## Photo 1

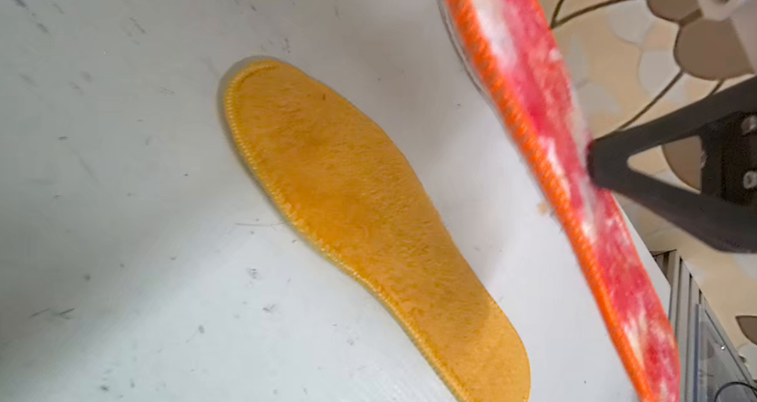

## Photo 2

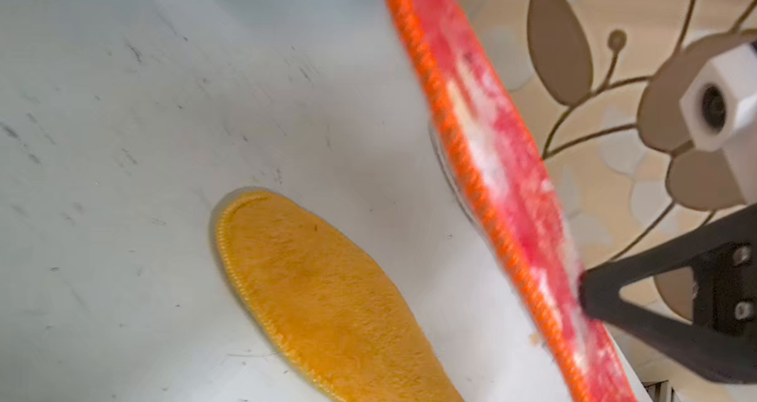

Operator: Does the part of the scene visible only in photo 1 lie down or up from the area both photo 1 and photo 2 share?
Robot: Down.
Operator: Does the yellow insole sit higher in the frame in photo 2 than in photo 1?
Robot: No.
